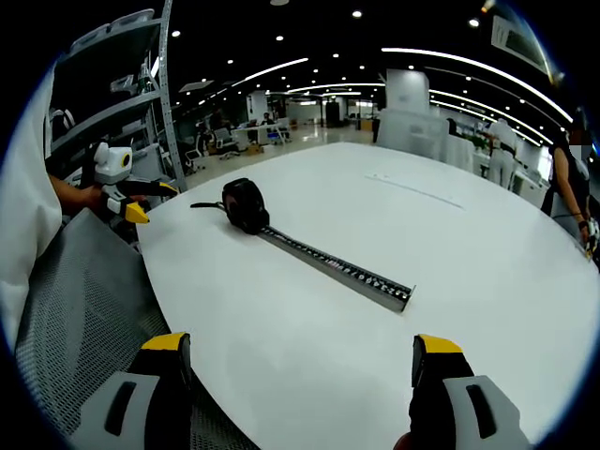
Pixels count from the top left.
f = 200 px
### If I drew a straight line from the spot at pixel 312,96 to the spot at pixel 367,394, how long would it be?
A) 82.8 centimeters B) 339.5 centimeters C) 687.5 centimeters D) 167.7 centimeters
C)

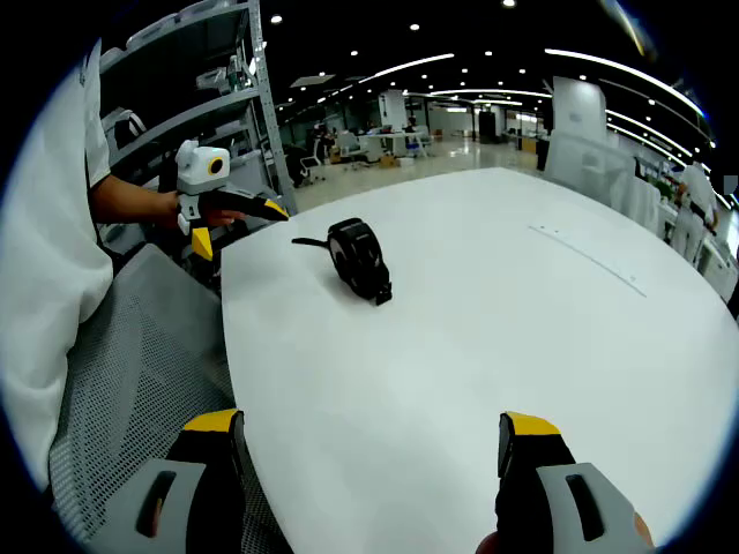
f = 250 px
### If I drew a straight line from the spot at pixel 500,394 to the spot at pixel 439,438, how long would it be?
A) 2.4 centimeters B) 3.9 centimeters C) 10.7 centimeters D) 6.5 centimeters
D)

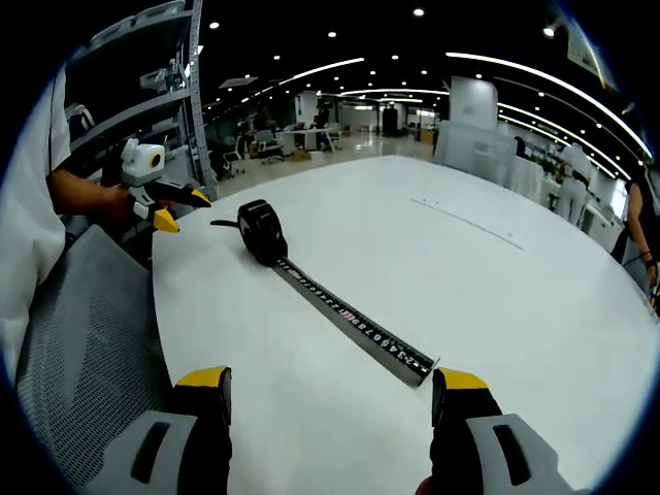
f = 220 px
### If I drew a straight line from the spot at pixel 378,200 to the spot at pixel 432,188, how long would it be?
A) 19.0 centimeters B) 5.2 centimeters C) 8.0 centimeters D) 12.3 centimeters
A)

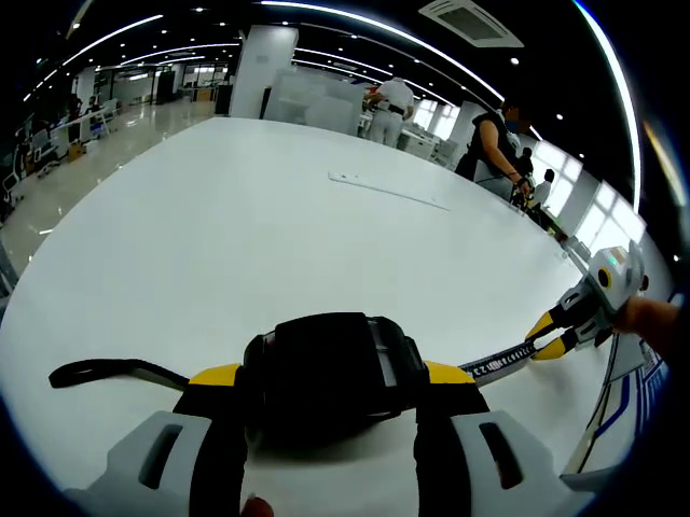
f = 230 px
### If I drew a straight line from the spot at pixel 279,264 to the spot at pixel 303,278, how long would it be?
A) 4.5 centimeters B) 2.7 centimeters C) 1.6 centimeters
B)

